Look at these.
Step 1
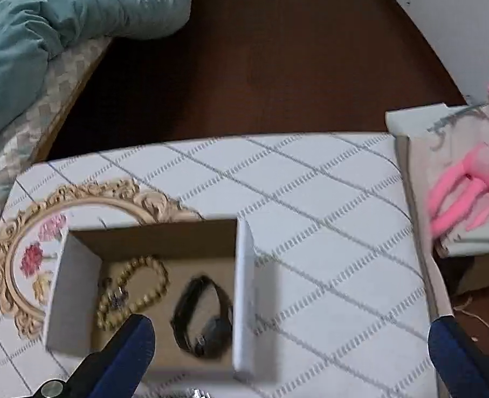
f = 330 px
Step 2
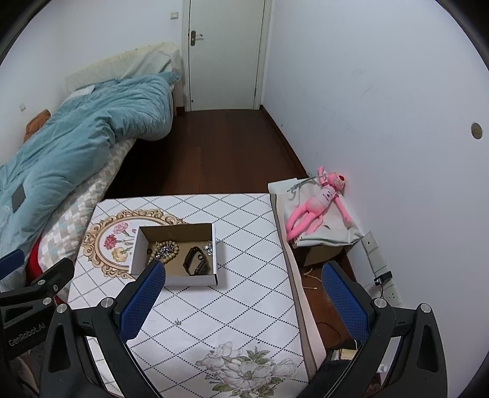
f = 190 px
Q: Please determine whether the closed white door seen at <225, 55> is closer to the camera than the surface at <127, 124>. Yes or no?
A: no
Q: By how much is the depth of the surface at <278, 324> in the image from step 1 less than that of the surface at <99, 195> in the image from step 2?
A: 0.264 metres
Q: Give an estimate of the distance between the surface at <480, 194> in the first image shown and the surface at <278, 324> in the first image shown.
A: around 0.563 metres
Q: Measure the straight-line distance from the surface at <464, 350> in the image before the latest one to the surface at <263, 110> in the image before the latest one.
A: around 1.059 metres
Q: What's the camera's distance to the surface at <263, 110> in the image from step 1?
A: around 1.075 metres
